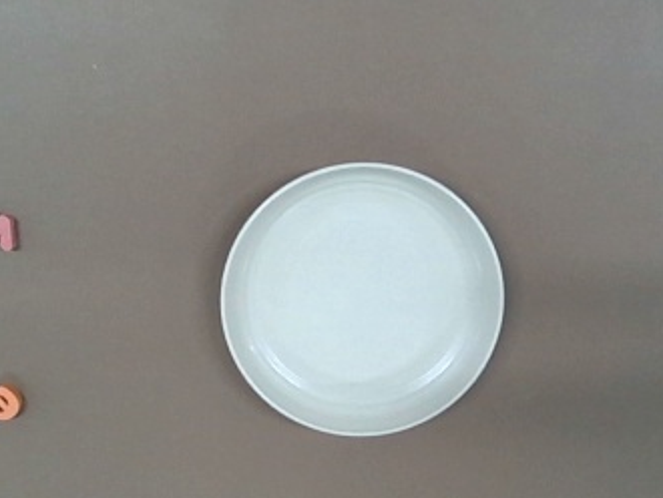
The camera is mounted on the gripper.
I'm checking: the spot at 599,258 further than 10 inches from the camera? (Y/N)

Y

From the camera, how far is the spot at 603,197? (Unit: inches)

approx. 21.8 inches

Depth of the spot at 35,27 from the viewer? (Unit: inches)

approx. 20.8 inches

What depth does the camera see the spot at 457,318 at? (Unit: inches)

approx. 22.1 inches

